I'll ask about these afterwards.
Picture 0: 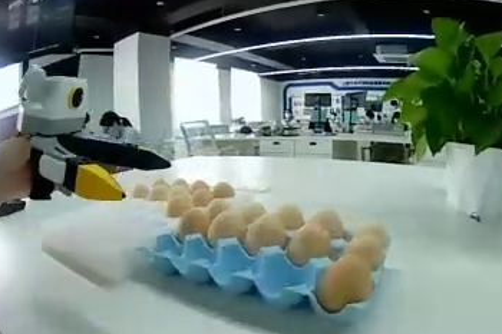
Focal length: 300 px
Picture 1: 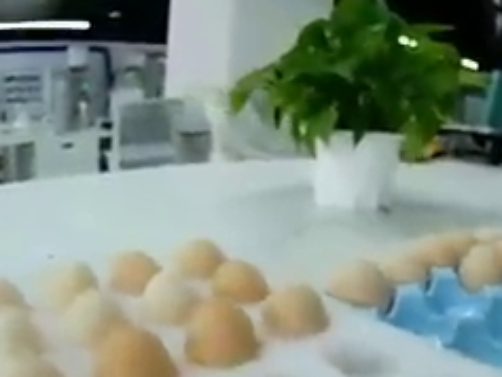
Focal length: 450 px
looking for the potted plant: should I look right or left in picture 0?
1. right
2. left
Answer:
1
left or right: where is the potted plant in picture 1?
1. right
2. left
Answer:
1
